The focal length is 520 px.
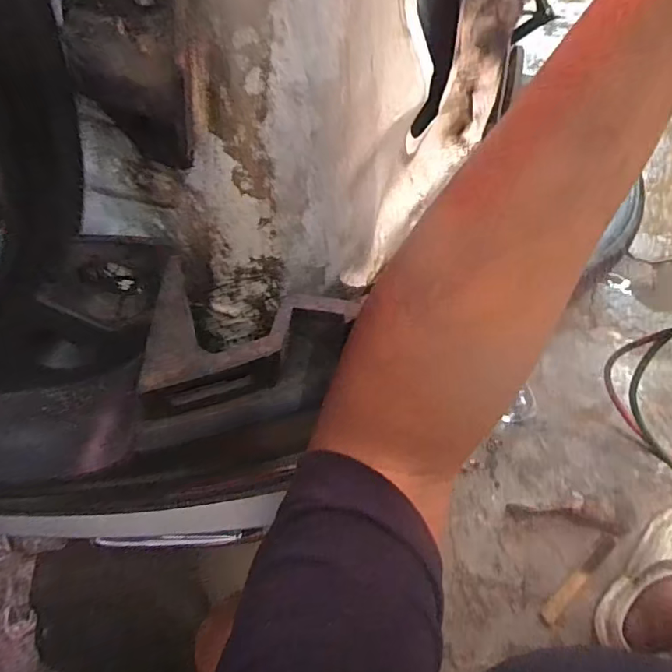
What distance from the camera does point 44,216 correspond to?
27.1cm

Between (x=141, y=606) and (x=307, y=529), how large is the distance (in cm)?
58.6

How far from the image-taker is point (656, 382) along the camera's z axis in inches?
42.15

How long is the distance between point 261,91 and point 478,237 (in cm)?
11.5

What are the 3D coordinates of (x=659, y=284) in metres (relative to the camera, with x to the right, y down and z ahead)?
(0.742, -0.118, 1.190)

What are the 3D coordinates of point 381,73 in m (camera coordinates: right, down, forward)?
(0.025, -0.140, 0.277)

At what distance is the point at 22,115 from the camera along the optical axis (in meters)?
0.233

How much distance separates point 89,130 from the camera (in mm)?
252

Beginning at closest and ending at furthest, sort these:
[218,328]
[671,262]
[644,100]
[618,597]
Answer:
[644,100] → [218,328] → [618,597] → [671,262]

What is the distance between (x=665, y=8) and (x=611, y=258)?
101.7 centimetres

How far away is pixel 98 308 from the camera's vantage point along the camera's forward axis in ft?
1.052

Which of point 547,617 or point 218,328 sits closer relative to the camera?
point 218,328

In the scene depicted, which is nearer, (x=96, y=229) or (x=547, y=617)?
(x=96, y=229)

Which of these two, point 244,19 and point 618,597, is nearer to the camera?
point 244,19

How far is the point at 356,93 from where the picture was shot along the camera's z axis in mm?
253

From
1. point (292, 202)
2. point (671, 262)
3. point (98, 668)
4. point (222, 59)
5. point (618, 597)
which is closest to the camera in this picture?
point (222, 59)

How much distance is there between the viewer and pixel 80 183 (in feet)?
0.890

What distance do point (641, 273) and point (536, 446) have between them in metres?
0.503

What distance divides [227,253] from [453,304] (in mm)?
137

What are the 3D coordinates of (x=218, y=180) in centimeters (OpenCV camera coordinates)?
(-5.9, -7.8, 26.1)

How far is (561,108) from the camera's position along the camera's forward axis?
0.201m

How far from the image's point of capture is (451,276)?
22.7cm

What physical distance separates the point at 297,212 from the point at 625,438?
0.980 m
